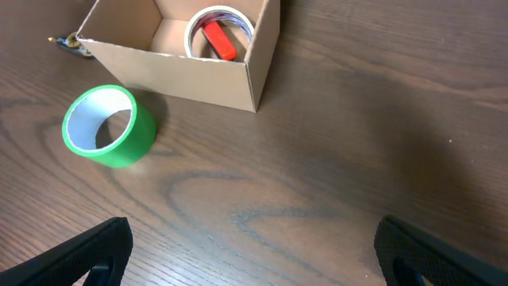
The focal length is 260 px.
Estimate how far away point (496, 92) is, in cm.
30.4
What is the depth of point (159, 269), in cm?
27.1
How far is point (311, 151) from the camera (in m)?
0.301
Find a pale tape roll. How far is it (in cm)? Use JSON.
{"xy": [216, 13], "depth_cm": 32.6}
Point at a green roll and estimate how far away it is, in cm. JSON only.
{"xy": [108, 99], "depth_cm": 32.1}
